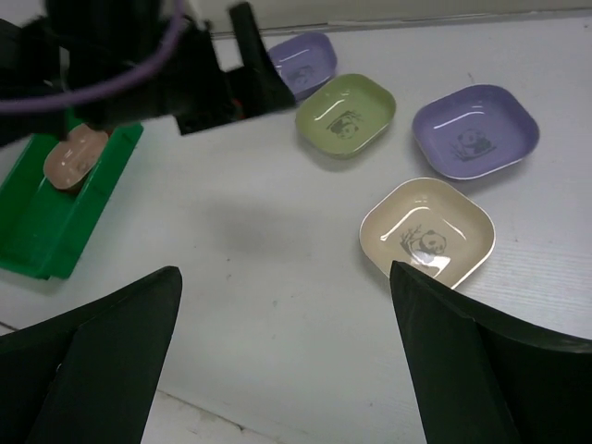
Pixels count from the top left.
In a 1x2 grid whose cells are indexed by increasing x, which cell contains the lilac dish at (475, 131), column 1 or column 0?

column 1

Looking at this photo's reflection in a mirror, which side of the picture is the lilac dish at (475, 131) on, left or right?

left

